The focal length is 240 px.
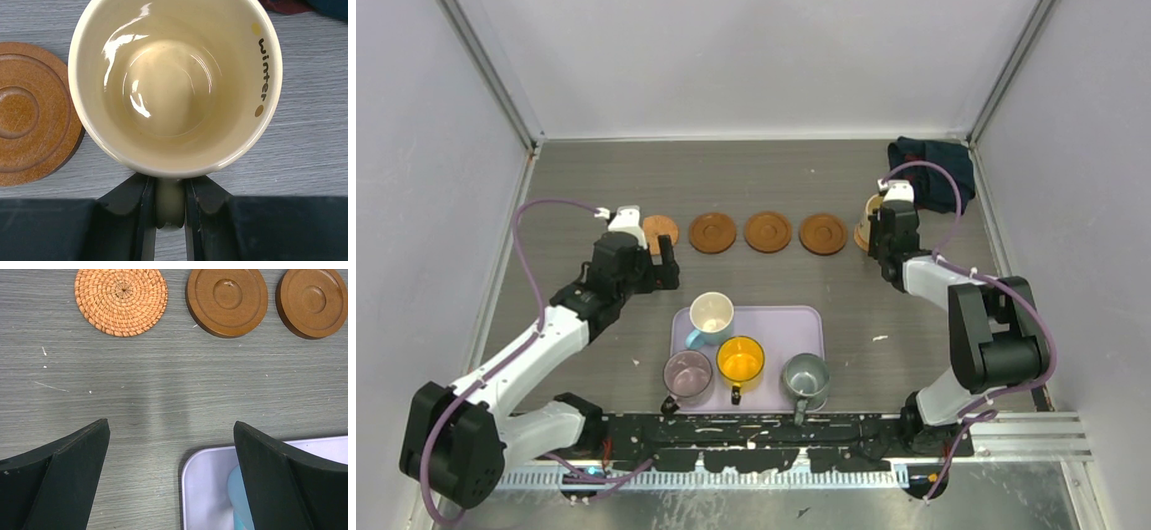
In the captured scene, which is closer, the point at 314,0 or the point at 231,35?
the point at 231,35

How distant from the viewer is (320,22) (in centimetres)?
21.1

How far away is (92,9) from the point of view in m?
0.092

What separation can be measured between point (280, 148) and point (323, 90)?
65 mm

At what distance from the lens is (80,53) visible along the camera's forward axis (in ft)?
0.301

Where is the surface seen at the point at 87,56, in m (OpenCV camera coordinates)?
(-0.036, -0.031, 0.098)

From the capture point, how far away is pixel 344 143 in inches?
8.05

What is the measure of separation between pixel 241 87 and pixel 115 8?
0.220 ft

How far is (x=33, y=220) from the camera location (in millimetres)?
32

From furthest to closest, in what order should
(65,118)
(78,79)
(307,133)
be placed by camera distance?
(307,133), (65,118), (78,79)

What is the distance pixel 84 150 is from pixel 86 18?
0.121 metres

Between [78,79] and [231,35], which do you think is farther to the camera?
[231,35]

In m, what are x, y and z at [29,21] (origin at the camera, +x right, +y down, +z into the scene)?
(-0.118, -0.090, 0.194)

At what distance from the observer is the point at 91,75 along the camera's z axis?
0.337ft

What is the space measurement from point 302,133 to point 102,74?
0.563 ft

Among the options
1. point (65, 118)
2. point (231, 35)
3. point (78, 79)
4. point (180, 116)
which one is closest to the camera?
point (78, 79)

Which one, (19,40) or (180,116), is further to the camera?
(19,40)

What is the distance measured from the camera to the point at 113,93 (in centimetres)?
12.5

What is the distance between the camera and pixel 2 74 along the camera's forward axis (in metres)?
0.179

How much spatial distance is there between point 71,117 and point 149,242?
0.435ft

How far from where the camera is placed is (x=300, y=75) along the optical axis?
20.6 cm

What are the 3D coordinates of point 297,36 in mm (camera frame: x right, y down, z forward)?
(108, -83, 208)

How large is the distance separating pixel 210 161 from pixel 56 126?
0.134 meters
